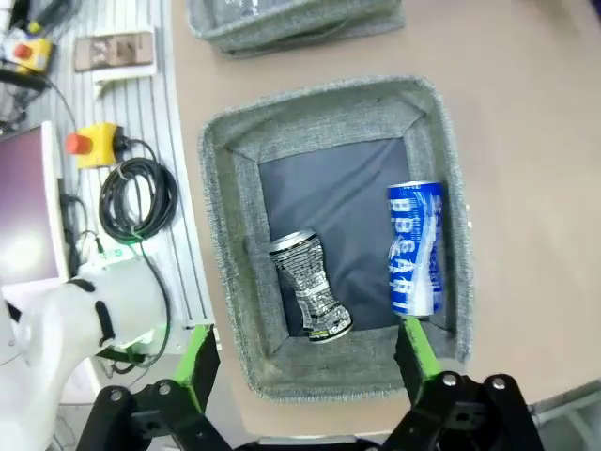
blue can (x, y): column 414, row 246
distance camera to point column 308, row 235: 32.5 cm
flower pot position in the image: not in this picture
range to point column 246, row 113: 28.9 cm
